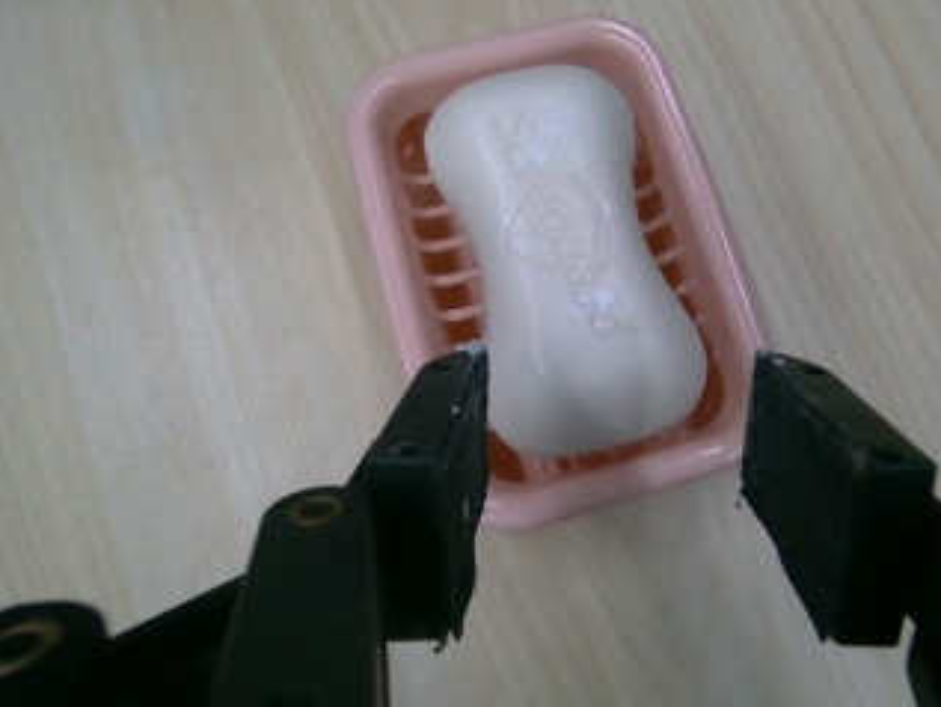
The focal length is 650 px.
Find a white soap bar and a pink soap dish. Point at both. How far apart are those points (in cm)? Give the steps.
White soap bar: at (592, 337), depth ≈ 13.7 cm
Pink soap dish: at (544, 488), depth ≈ 14.4 cm
Difference across the image ≈ 3.5 cm
Depth difference = 14.4 − 13.7 = 0.7 cm
Distance = √(difference across the image² + depth difference²) = √(3.5² + 0.7²) = 3.6 cm
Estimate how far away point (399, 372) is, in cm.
18.0
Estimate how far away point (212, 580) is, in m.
0.168
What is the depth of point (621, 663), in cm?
16.8
